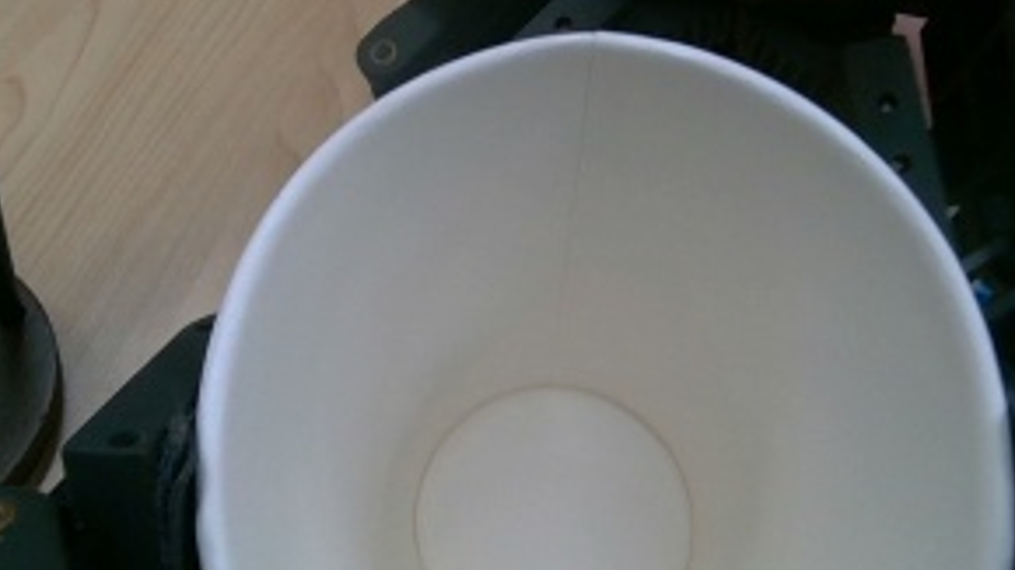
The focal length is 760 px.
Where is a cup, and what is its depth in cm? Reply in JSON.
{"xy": [614, 428], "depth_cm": 11.7}
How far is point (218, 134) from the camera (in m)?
0.291
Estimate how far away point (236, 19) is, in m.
0.336
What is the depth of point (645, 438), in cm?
11.5
